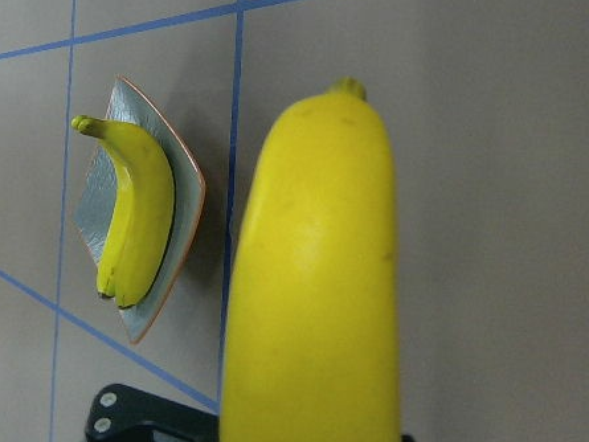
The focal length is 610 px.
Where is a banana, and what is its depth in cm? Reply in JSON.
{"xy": [311, 348], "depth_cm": 11.9}
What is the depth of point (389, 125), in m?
0.46
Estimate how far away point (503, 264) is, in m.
0.39
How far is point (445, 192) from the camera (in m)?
0.42
